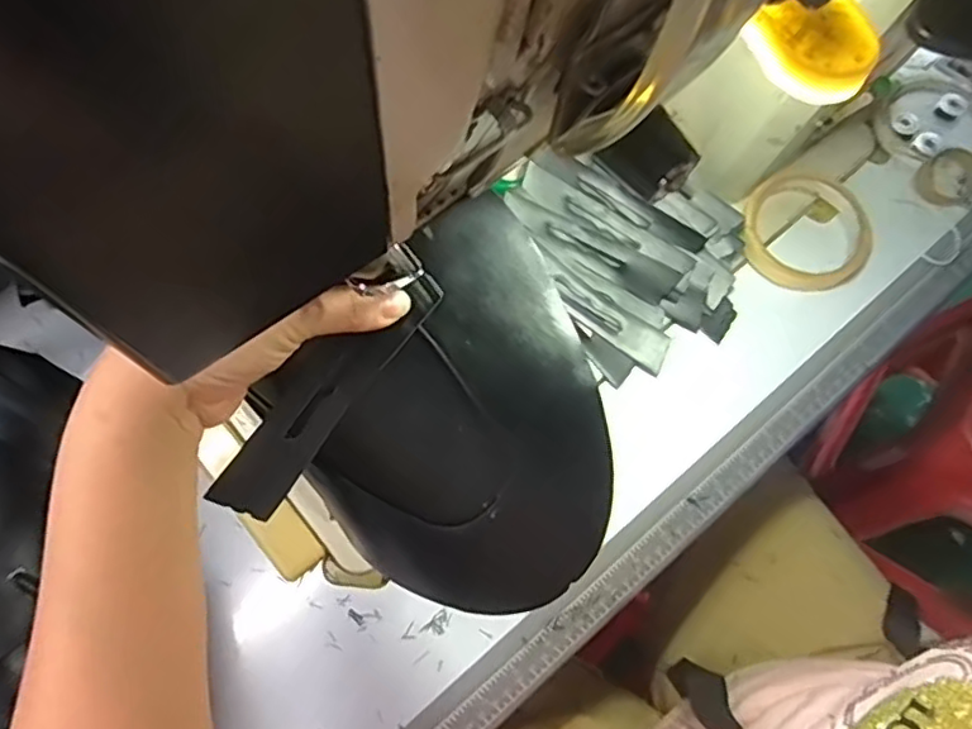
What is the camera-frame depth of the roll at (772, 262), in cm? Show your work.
Opposite edges: (742, 233), (873, 234)
Real size parallel to the image plane ≈ 9.3 cm
Size in the image = √((873 - 742)² + (234 - 233)²) = 131 px
Focal length ≈ 710 px
Depth = focal length × real size / size in the image = 710 × 9.3 / 131 = 50.4 cm
